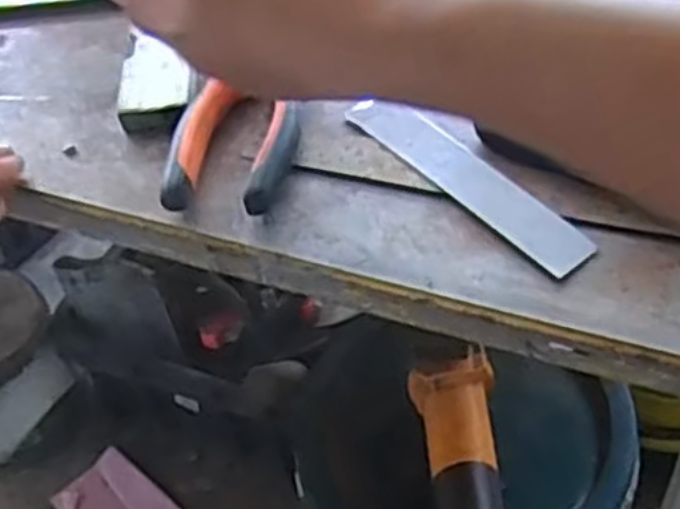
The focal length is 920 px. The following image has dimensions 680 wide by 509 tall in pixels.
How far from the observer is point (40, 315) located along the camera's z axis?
3.753ft

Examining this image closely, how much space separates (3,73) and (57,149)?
0.075m

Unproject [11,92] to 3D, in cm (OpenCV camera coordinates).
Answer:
(-16.6, -8.3, 49.6)

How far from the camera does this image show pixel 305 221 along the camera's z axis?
1.355 ft

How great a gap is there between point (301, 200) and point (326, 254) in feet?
0.117

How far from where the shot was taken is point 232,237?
0.411 m

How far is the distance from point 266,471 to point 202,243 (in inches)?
31.41

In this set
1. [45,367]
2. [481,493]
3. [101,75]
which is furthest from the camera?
[45,367]

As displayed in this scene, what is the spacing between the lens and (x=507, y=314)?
14.35 inches

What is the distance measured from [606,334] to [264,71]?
0.166 m

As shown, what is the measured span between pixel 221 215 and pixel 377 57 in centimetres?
16.4

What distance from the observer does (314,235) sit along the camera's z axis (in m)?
0.407

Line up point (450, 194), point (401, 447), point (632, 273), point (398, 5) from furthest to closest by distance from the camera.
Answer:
point (401, 447) → point (450, 194) → point (632, 273) → point (398, 5)

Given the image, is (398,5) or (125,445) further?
(125,445)

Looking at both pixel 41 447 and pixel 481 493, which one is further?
pixel 41 447

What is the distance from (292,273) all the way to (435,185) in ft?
0.249

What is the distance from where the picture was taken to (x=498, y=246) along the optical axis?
389 millimetres

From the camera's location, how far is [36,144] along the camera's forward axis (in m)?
0.464

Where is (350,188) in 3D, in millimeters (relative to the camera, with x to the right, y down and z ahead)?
(5, -30, 423)

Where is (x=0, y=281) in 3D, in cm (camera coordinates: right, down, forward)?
(-40.0, 3.2, 115.9)

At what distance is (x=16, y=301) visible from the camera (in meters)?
1.150

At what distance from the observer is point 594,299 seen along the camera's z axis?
36.4 centimetres

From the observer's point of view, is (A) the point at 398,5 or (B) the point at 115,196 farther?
(B) the point at 115,196
